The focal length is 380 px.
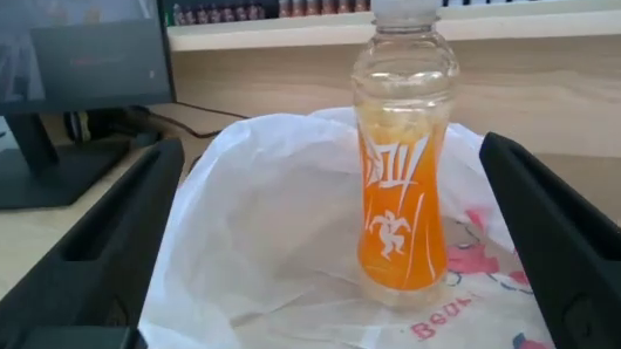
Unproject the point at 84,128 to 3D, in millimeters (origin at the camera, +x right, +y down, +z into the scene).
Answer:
(-383, -79, 638)

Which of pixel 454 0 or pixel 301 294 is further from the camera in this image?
pixel 454 0

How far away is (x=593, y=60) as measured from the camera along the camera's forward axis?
1.351 feet

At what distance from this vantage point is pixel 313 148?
0.983ft

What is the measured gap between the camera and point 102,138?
2.121 ft

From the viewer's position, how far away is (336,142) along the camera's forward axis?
305 mm

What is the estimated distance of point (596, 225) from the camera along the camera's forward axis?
3.34 inches

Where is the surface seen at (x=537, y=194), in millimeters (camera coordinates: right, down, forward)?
(56, 5, 94)

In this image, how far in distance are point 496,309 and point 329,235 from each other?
5.84 inches

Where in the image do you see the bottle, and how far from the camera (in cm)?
(404, 175), 23.2 cm

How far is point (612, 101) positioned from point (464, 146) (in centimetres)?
23.7

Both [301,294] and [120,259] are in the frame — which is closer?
[120,259]

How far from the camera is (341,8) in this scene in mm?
1739

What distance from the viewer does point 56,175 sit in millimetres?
529

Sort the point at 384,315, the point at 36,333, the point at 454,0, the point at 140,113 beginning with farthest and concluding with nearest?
1. the point at 454,0
2. the point at 140,113
3. the point at 384,315
4. the point at 36,333

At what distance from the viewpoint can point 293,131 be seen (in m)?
0.287

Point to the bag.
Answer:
(273, 244)

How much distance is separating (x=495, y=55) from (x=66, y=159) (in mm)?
610

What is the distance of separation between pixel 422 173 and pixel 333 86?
322 millimetres
